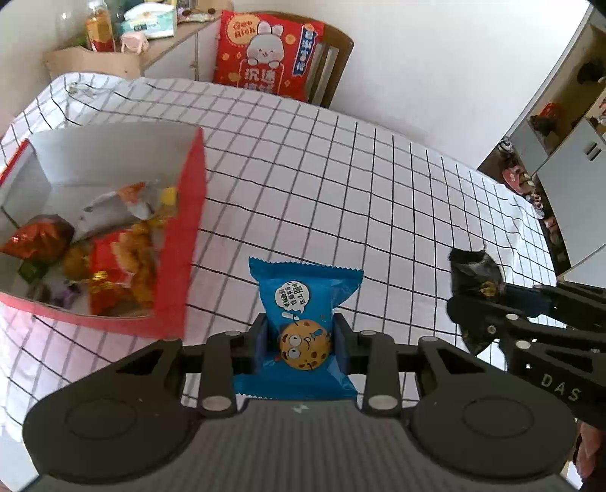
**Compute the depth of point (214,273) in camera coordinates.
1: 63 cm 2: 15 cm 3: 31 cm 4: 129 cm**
3

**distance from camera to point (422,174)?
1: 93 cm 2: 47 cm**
2

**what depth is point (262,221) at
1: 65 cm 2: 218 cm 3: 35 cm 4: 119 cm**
3

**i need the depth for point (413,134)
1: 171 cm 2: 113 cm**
2

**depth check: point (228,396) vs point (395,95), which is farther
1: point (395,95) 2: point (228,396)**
1

